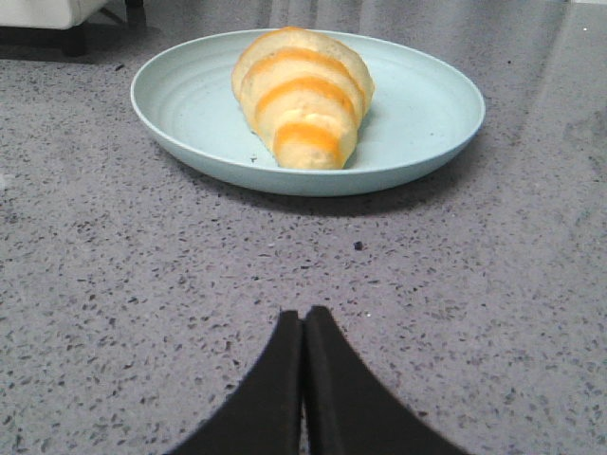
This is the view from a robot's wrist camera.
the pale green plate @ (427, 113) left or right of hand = right
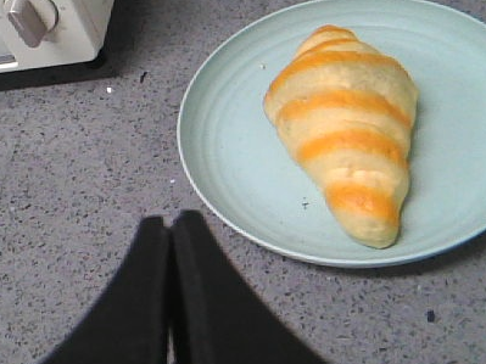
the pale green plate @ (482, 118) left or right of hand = right
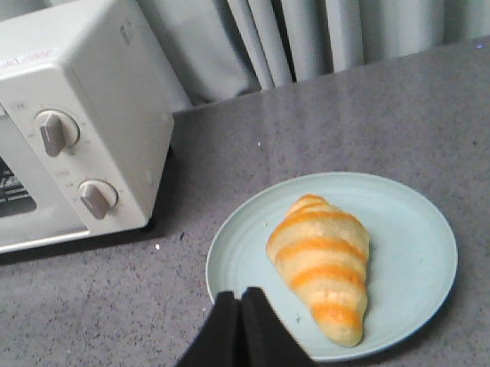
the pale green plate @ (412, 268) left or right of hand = right
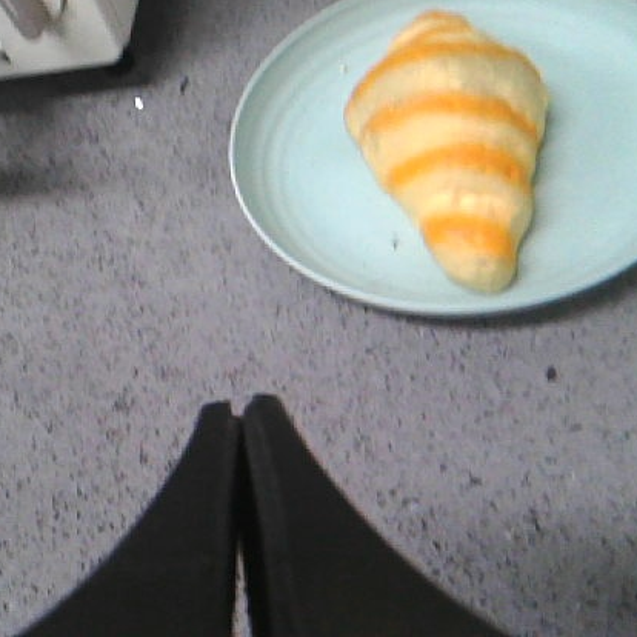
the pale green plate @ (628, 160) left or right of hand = right
